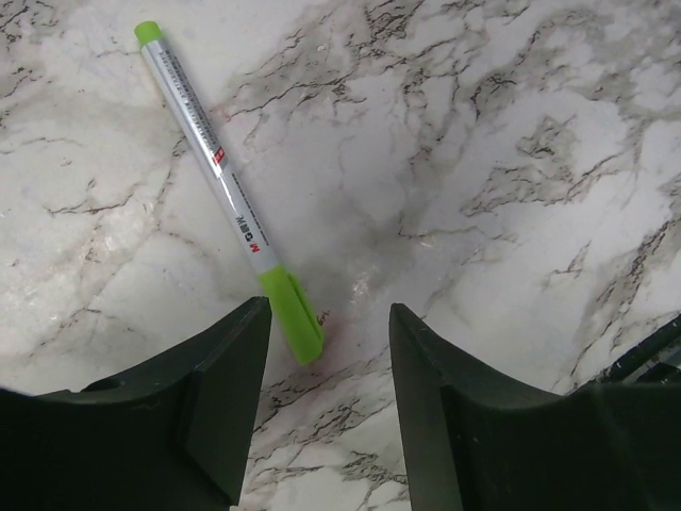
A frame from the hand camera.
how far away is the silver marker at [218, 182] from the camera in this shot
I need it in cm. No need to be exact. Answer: 17 centimeters from the camera.
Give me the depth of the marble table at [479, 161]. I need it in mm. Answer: About 193 millimeters from the camera.
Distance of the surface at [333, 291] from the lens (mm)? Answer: It's about 182 millimeters away.
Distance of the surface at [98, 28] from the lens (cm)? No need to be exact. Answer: Roughly 15 centimeters.
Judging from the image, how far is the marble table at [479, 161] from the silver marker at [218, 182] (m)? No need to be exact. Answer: That's roughly 0.12 meters.
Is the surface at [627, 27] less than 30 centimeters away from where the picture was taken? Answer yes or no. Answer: Yes.
